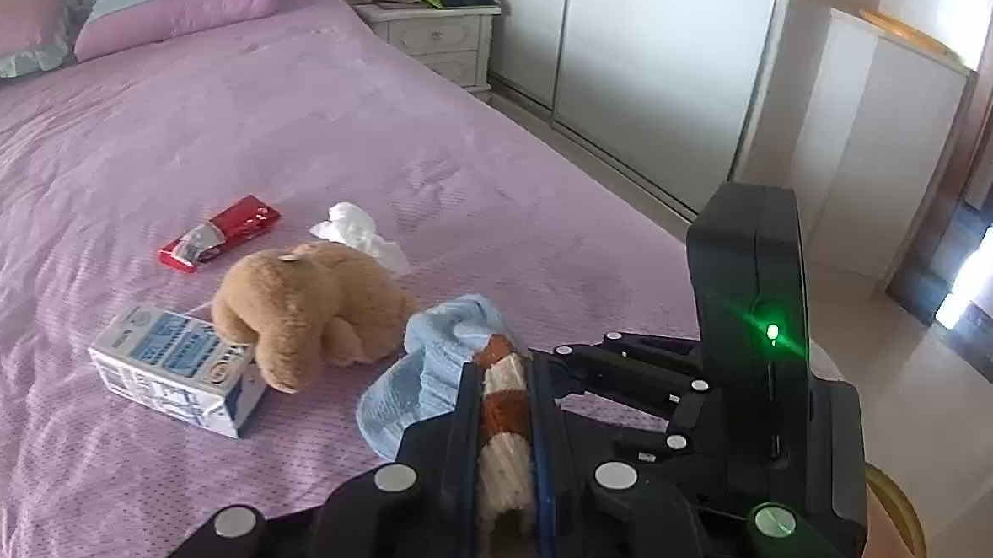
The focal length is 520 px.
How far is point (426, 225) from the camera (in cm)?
43.4
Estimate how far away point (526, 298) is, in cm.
36.2
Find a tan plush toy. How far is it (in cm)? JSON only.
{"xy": [315, 304], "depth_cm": 24.6}
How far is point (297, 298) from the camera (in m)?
0.236
